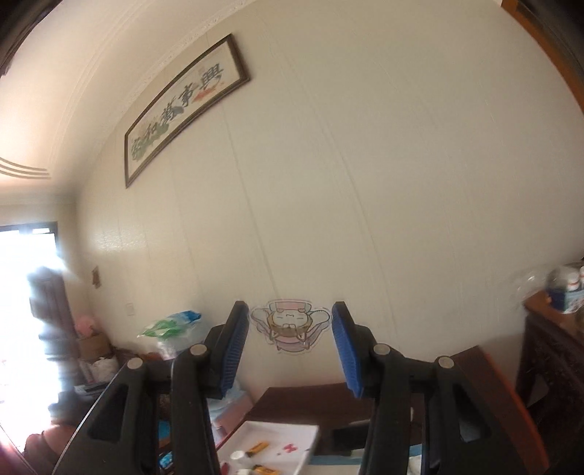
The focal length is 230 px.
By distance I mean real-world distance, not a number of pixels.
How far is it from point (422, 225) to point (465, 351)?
46.1 cm

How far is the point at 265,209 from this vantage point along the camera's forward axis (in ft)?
2.66

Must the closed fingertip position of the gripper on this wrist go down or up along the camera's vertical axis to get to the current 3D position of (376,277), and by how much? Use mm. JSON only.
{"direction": "down", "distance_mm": 61}

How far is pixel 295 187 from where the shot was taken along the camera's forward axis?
29.99 inches

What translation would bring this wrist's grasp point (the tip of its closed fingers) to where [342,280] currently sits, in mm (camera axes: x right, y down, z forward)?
(169, 76, 591)

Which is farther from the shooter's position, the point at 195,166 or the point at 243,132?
the point at 195,166

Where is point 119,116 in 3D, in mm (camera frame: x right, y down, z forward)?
(-1551, -1176, 1326)

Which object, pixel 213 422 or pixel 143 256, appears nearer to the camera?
pixel 213 422

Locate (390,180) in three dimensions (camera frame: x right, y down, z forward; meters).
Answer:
(0.313, -0.207, 0.641)

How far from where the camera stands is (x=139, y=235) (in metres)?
1.16

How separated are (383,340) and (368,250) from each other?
12.32 inches

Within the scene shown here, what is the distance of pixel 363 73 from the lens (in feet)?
2.06

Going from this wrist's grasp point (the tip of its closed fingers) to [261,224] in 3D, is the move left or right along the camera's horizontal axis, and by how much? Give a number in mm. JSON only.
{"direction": "left", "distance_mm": 107}

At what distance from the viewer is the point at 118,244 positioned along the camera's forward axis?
130.3 centimetres

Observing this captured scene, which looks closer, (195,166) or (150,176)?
(195,166)

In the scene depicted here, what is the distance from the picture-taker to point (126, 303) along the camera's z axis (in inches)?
51.68

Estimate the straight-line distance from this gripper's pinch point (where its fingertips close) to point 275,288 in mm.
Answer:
699

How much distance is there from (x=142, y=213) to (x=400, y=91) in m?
1.44

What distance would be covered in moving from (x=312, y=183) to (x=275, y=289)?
398 mm

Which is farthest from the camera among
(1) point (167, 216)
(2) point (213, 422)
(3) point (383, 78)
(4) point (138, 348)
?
(4) point (138, 348)

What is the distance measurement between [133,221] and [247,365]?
43.52 inches

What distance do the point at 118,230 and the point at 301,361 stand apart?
150.6cm

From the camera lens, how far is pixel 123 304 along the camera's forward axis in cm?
133.7

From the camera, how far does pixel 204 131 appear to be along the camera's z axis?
0.91m

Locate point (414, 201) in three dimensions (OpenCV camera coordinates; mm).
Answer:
(385, -140, 615)

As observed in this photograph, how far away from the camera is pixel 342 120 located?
0.68 m

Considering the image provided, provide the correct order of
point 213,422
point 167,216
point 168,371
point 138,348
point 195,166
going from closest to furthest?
1. point 168,371
2. point 213,422
3. point 195,166
4. point 167,216
5. point 138,348
